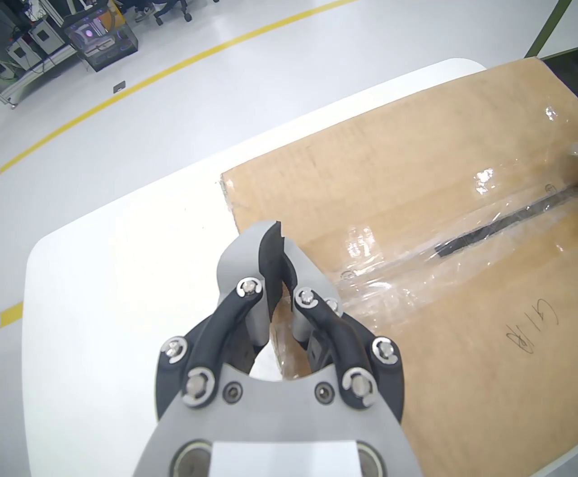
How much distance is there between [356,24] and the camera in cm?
147.6

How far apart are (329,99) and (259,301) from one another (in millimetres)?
1477

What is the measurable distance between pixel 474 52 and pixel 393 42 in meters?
0.511

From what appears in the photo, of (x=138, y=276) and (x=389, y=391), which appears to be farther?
(x=138, y=276)

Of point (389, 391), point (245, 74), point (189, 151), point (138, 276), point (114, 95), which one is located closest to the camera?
point (389, 391)

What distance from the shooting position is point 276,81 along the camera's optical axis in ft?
4.542

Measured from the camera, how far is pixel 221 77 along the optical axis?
149.4 centimetres

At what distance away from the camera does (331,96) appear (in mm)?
1256

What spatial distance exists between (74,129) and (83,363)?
84.41 inches

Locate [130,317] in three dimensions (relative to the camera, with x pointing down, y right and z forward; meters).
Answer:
(0.119, -0.234, 0.325)

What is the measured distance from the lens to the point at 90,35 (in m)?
1.682

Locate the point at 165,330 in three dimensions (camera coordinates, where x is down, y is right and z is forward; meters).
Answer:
(0.130, -0.169, 0.309)

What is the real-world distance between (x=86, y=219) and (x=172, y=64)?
76.58 inches

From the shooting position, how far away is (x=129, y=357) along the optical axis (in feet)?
0.995

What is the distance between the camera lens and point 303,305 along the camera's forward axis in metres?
0.085

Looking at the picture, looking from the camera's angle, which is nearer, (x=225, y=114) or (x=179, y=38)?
(x=225, y=114)

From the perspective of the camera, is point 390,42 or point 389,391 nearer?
point 389,391

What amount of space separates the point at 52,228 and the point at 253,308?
1853mm

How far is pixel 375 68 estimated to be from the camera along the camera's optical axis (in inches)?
50.56

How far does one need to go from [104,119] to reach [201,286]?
2.010 meters

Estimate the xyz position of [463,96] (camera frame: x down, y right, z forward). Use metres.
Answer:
(-0.115, 0.146, 0.160)

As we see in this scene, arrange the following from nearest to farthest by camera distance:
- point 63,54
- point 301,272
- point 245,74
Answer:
point 301,272
point 245,74
point 63,54

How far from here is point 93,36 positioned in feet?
5.568
